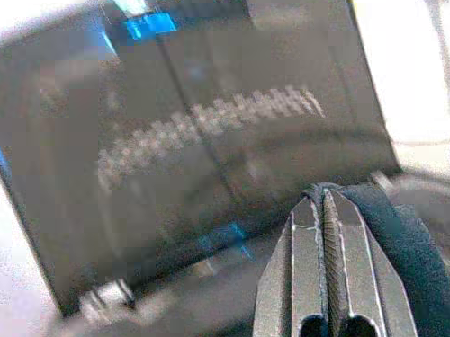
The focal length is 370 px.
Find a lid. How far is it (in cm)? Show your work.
Location: (159, 134)
Opposite edges: (10, 191), (359, 39)
Span in the image = √((359 - 10)² + (191 - 39)²) = 381 px
Physical span ≈ 42.9 cm
Depth = focal length · physical span / span in the image = 370 · 42.9 / 381 = 41.7 cm
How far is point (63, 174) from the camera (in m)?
0.366
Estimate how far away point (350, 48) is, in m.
0.469
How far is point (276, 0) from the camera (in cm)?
42.8
